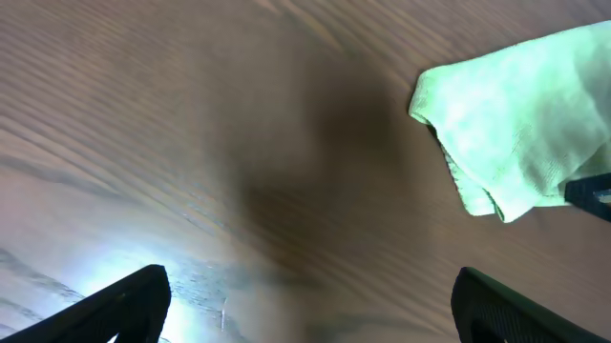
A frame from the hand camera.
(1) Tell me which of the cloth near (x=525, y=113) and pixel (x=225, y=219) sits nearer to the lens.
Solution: pixel (x=225, y=219)
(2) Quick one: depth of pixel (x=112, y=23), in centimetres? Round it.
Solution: 22 cm
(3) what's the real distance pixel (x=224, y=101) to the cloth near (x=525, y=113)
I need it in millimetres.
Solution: 270 mm
